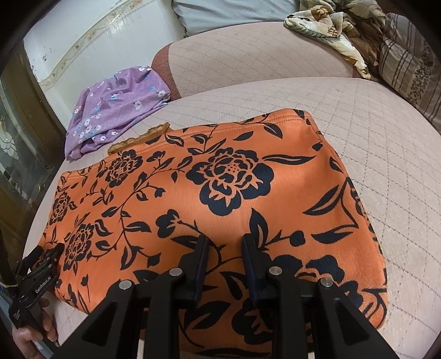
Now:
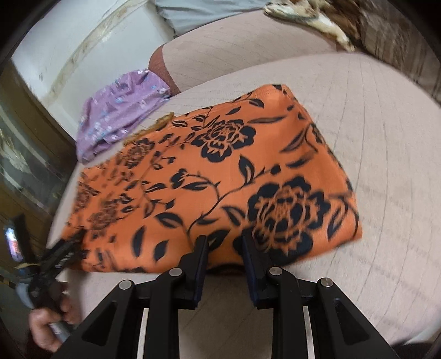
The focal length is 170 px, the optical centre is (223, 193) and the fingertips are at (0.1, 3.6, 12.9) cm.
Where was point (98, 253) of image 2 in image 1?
[70, 291]
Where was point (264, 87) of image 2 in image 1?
[283, 111]
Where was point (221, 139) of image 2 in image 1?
[228, 179]
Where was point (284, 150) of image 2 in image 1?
[310, 211]
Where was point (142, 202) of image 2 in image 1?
[121, 244]
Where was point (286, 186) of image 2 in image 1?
[312, 267]
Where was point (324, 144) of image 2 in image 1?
[364, 214]
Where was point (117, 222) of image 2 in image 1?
[91, 259]
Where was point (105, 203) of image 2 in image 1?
[81, 226]
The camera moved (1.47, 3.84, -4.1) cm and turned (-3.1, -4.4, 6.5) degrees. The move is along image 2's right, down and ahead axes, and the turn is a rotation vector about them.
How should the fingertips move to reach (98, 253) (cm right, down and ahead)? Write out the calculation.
Match in image 1: (70, 291)
Lens distortion: too large to triangulate
Estimated depth: about 15.7 cm
Right of the camera: about -15.3 cm
Down from the camera: about 7.4 cm
From the fingertips = (right, down, depth) - fingertips = (-15.3, 7.4, 15.7) - (0.1, 3.6, 12.9) = (-15.4, 3.8, 2.8) cm
Between the fingers? no
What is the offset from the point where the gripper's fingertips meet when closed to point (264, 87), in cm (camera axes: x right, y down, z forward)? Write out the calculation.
Match in image 1: (283, 111)
Lens distortion: noticeable, but triangulation still works here
Corrected for the turn = (283, 111) rotated by (3.1, 4.4, -6.5) degrees = (289, 89)
Disparity in x = 289 - 264 = 25 px
Pixels from centre = 289 - 223 = 66 px
Depth = (focal length * move right - pixels from centre * move ahead) / disparity = (170 * 1.47 - 66 * (-4.1)) / 25 = (249.9 - (-270.6)) / 25 = 520.5 / 25 = 20.8 cm
Right of the camera: about 6.0 cm
Down from the camera: about -15.5 cm
From the fingertips = (right, down, depth) - fingertips = (6.0, -15.5, 20.8) - (0.1, 3.6, 12.9) = (5.9, -19.1, 7.9) cm
Between the fingers? no
